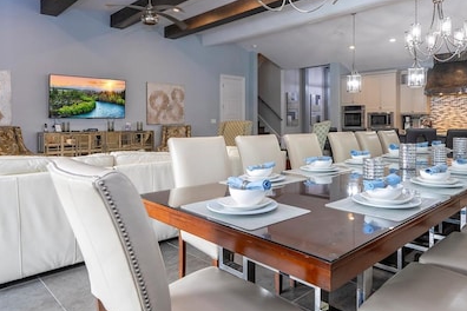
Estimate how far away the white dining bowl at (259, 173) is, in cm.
184.7
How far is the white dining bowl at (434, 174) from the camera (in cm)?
167.4
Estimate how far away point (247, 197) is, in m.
1.236
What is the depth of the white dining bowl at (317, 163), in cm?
224.2
